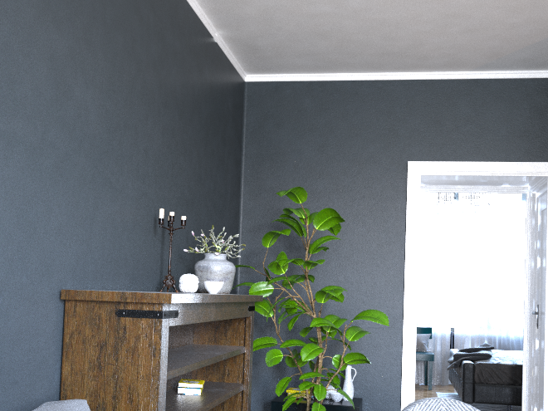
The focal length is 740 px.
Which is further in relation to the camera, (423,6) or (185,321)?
(423,6)

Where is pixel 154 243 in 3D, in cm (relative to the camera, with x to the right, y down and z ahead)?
(-65, 21, 402)

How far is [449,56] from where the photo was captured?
5.60 metres

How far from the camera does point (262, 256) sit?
6051mm

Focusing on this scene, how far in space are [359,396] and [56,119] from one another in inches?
148

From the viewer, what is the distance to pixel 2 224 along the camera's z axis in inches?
97.7

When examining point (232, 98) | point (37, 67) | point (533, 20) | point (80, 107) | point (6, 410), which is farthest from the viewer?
point (232, 98)

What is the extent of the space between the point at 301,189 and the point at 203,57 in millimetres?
1095

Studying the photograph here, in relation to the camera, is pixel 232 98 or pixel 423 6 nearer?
pixel 423 6

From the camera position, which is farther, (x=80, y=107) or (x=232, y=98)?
(x=232, y=98)

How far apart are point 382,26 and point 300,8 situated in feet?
2.00

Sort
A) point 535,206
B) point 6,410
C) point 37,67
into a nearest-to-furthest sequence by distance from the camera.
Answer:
1. point 6,410
2. point 37,67
3. point 535,206

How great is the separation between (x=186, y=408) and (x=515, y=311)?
7.42m

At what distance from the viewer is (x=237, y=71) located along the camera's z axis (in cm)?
596

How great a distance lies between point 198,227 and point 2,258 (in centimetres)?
245

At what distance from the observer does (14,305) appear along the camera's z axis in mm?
2557

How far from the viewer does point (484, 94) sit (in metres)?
5.91

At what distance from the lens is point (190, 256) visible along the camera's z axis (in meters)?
4.71

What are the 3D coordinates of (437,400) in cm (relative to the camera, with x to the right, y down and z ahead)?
(62, 74, 274)

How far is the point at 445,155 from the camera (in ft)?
19.4

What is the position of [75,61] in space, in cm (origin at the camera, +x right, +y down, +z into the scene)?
(-81, -59, 305)

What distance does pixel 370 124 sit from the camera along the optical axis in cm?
604

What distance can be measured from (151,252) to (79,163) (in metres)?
1.00
